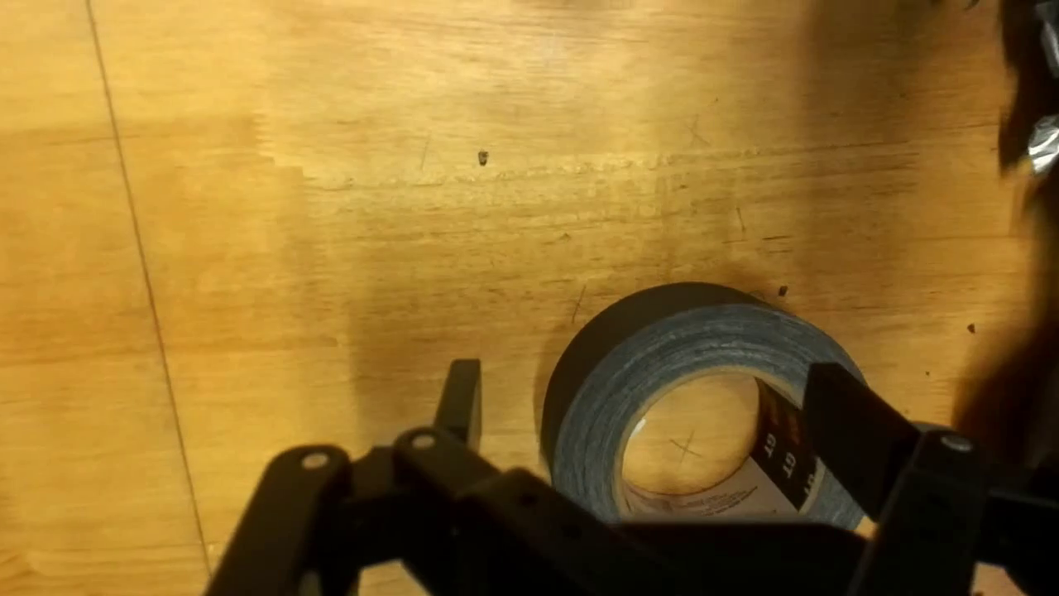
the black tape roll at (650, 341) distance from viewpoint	0.217 meters
